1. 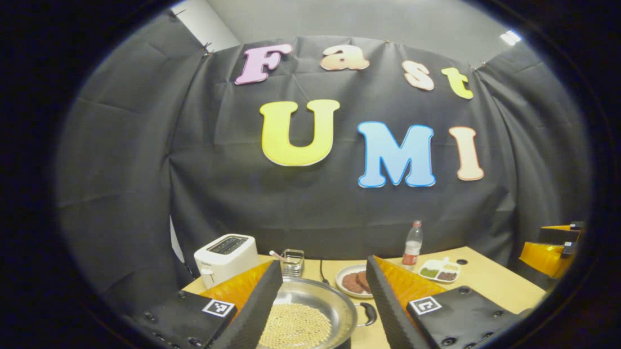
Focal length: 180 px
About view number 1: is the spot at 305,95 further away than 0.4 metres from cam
yes
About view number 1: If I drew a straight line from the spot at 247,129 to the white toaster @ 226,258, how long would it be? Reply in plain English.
Measured point to point, the spot at 247,129 and the white toaster @ 226,258 are 0.624 metres apart.
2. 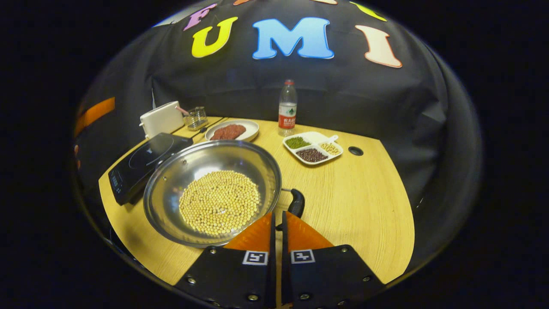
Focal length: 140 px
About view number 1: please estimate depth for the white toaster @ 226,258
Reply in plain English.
The camera depth at the white toaster @ 226,258 is 0.409 metres.
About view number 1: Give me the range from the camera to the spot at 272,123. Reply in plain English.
Seen from the camera, the spot at 272,123 lies at a depth of 0.779 metres.
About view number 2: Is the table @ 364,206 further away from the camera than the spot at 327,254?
yes
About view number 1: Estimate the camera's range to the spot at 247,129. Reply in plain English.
The z-distance from the camera to the spot at 247,129 is 0.783 metres.
